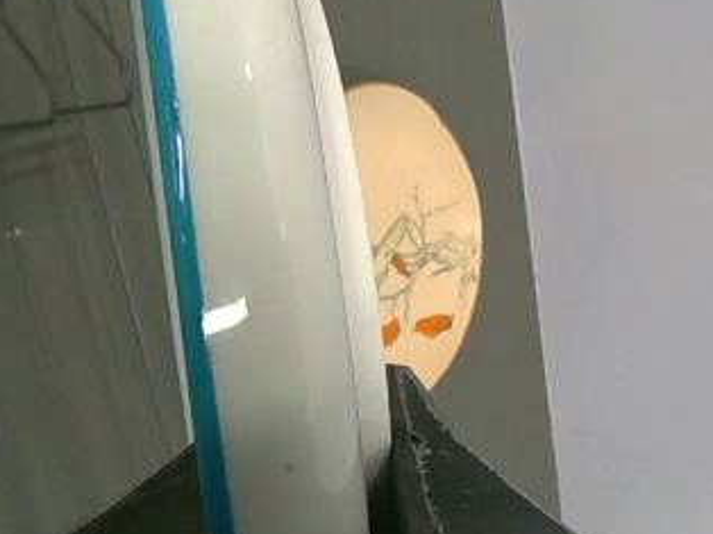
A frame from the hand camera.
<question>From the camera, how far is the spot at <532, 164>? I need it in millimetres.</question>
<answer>676</answer>
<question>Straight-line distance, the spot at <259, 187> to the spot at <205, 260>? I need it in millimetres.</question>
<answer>7</answer>
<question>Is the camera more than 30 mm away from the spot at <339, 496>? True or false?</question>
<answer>True.</answer>
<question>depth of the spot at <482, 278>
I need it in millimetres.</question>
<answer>655</answer>
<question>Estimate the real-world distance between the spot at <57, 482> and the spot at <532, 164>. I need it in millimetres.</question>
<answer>418</answer>
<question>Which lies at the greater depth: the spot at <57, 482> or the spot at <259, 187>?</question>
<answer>spot at <57, 482></answer>
